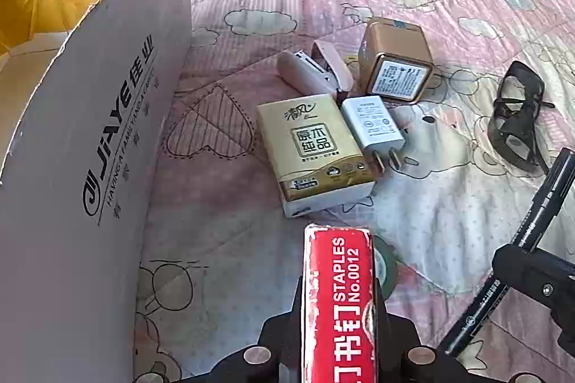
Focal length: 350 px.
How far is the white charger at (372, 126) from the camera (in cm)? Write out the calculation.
Real size ≈ 5.9 cm
Edges: (355, 97), (398, 169)
Size in the image = √((398 - 355)² + (169 - 97)²) = 84 px
Depth = focal length × real size / size in the image = 350 × 5.9 / 84 = 24.6 cm
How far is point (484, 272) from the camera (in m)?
0.215
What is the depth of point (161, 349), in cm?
15.7
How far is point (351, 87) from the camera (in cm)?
24.9
